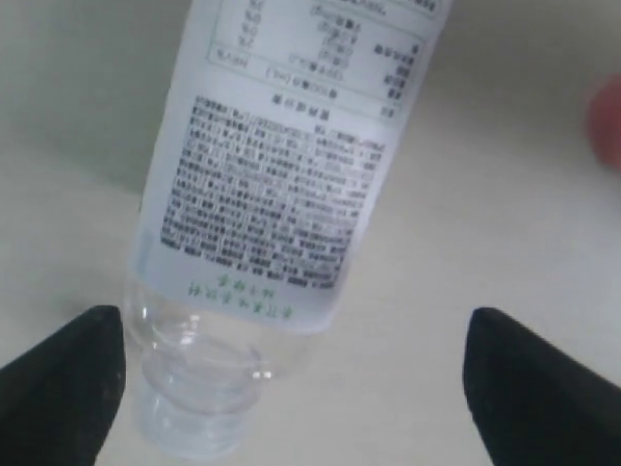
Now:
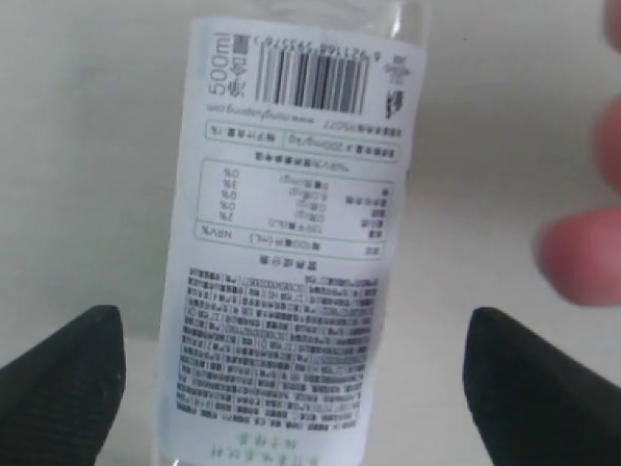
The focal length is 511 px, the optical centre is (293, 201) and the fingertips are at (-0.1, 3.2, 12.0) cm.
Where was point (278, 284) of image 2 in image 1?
[286, 129]
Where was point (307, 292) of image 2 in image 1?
[314, 143]
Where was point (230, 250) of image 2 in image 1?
[243, 81]
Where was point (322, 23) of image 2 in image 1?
out of view
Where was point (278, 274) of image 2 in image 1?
[289, 118]
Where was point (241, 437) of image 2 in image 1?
[221, 279]
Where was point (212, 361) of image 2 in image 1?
[205, 198]
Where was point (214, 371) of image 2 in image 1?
[205, 209]
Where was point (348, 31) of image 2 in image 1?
out of view
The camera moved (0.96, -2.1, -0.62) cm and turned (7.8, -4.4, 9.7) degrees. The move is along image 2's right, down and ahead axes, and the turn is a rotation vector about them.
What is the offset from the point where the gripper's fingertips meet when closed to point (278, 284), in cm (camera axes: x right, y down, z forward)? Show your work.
Same point in image 1: (286, 129)
Lens distortion: small
Without the rotation = (286, 129) rotated by (-7.8, 4.4, -9.7) degrees = (319, 198)
Shift in y = 198 - 284 = -86 px
Pixels from centre = 198 - 201 = -3 px
Depth = (focal length * move down - pixels from centre * move ahead) / shift = (511 * (-2.1) - (-3) * (-0.62)) / (-86) = (-1073.1 - 1.86) / (-86) = -1074.96 / (-86) = 12.5 cm
Right of the camera = (x - centre x) * depth / focal length = (278 - 293) * 12.5 / 511 = -0.4 cm
Down from the camera = (y - centre y) * depth / focal length = (284 - 201) * 12.5 / 511 = 2.0 cm
Offset = (right, down, depth) - fingertips = (-0.4, 2.0, 12.5) - (-0.1, 3.2, 12.0) = (-0.3, -1.2, 0.5) cm
If I closed now, would that point be between the fingertips? maybe
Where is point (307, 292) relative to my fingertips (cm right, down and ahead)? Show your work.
Same point in image 1: (314, 143)
Lens distortion: small
Without the rotation = (314, 143) rotated by (-7.8, 4.4, -9.7) degrees = (349, 206)
Shift in y = 206 - 292 = -86 px
Pixels from centre = 206 - 201 = 5 px
Depth = (focal length * move down - pixels from centre * move ahead) / shift = (511 * (-2.1) - 5 * (-0.62)) / (-86) = (-1073.1 - (-3.1)) / (-86) = -1070 / (-86) = 12.4 cm
Right of the camera = (x - centre x) * depth / focal length = (307 - 293) * 12.4 / 511 = 0.3 cm
Down from the camera = (y - centre y) * depth / focal length = (292 - 201) * 12.4 / 511 = 2.2 cm
Offset = (right, down, depth) - fingertips = (0.3, 2.2, 12.4) - (-0.1, 3.2, 12.0) = (0.4, -1.0, 0.4) cm
If I closed now, would that point be between the fingertips? maybe
